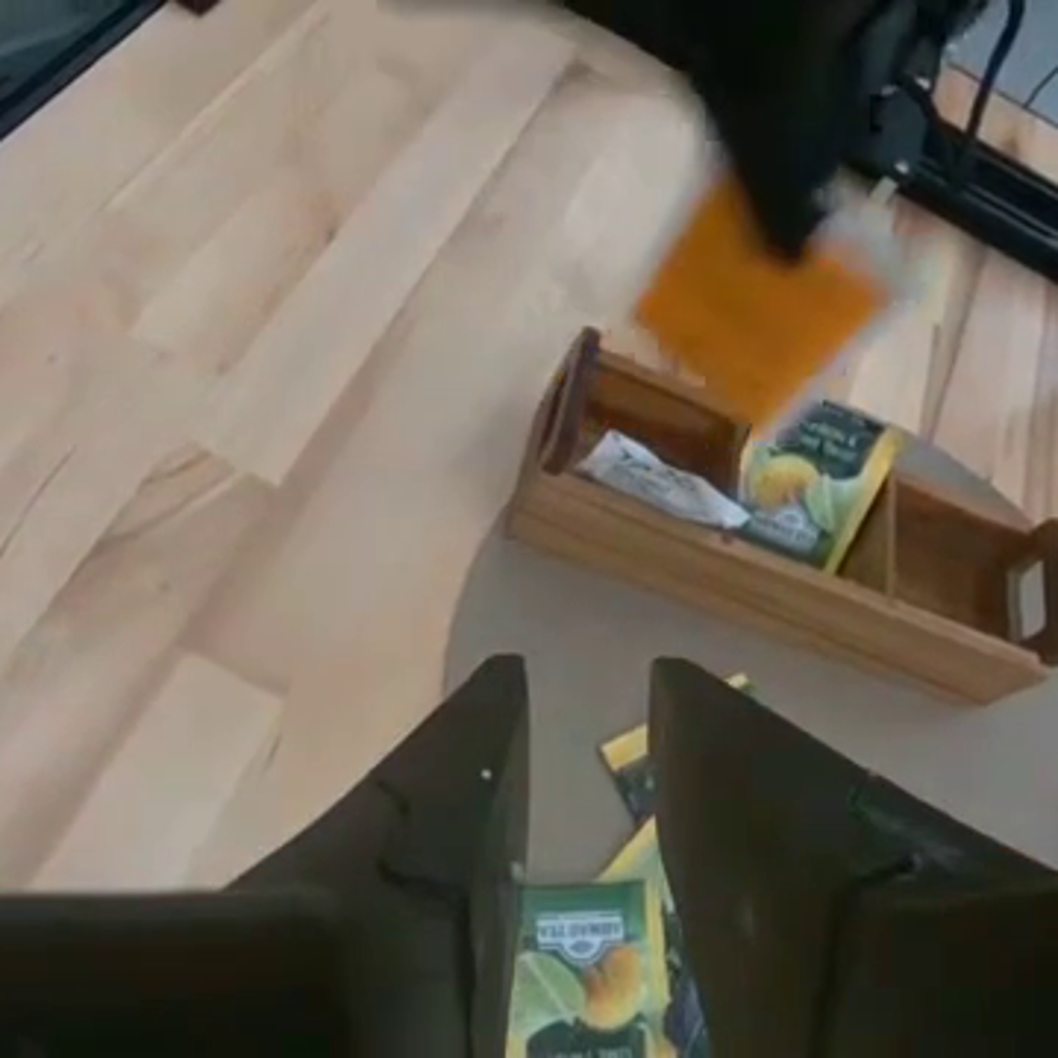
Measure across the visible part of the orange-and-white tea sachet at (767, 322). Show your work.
Actual span ≈ 5.3 cm
Endpoints: (668, 256), (827, 363)
Span in pixels = √((827 - 668)² + (363 - 256)²) = 192 px
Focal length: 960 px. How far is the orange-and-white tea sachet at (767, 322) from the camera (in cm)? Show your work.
Distance = focal length × actual span / span in pixels = 960 × 5.3 / 192 = 26.5 cm
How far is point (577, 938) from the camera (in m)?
0.340
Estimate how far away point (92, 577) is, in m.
0.356
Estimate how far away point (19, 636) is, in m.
0.339
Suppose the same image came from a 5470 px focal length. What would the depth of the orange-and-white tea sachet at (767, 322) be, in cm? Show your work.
Distance = focal length × actual span / span in pixels = 5470 × 5.3 / 192 = 151.0 cm
